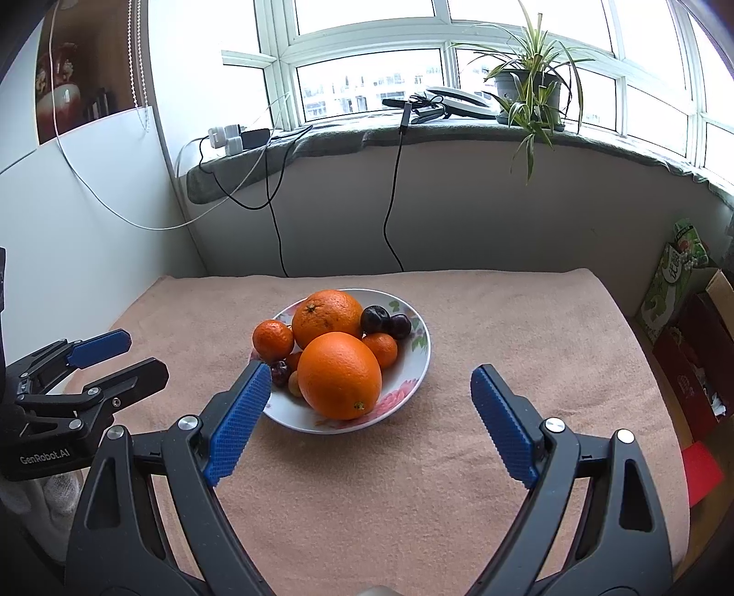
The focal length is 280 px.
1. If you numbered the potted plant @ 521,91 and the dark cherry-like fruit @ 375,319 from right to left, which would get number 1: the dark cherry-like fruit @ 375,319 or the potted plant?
the potted plant
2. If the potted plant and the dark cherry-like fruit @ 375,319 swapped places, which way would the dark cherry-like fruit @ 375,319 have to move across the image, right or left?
right
